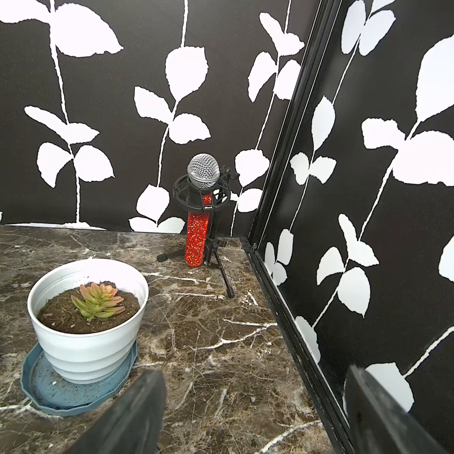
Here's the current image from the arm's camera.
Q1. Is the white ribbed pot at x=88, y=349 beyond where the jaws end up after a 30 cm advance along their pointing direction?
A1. Nope

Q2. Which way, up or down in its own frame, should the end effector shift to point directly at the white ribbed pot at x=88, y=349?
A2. Down

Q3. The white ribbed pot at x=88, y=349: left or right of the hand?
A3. left

